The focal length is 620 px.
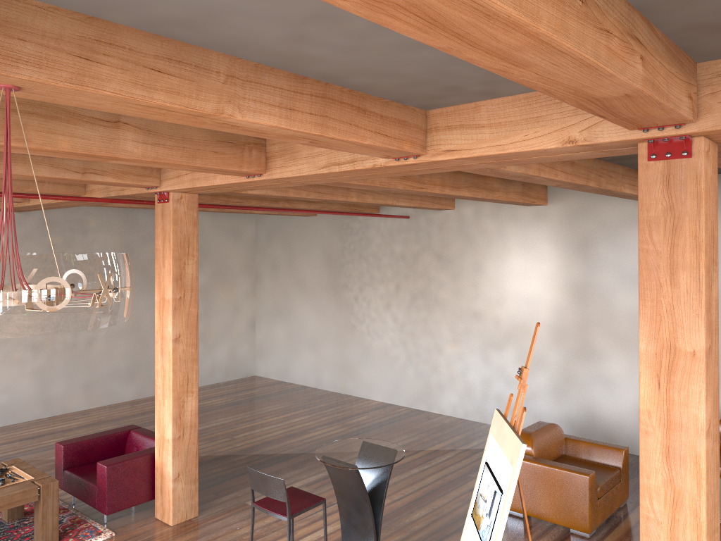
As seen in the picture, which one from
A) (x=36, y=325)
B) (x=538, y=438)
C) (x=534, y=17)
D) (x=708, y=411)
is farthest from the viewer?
(x=538, y=438)

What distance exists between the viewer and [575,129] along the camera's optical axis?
10.3ft

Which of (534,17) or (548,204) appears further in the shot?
(548,204)

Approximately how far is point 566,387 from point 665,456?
5520 mm

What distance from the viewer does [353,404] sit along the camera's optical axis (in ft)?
33.3

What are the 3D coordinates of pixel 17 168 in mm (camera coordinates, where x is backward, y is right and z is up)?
(-4752, -2615, 561)

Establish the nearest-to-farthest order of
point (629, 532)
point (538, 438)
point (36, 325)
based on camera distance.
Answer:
point (36, 325)
point (629, 532)
point (538, 438)

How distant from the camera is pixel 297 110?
295 cm

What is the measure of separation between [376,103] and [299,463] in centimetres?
530

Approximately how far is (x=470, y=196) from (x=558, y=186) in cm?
133

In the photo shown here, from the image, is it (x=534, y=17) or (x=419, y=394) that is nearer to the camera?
(x=534, y=17)

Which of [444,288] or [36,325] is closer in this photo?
[36,325]

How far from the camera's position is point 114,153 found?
3801 millimetres

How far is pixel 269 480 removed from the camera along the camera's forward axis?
4353 millimetres

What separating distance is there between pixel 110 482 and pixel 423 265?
5568mm

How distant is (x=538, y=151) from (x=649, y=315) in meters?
1.01

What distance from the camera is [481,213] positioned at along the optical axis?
911 centimetres

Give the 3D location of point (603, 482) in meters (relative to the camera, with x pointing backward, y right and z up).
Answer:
(-5.73, 2.23, -2.22)

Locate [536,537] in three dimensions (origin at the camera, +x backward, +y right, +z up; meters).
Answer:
(-5.51, 1.55, -2.61)

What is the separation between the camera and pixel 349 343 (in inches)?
425

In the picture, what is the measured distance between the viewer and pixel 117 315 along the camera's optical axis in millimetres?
2090

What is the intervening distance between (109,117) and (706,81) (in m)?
3.22

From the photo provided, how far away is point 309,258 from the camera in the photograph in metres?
11.5
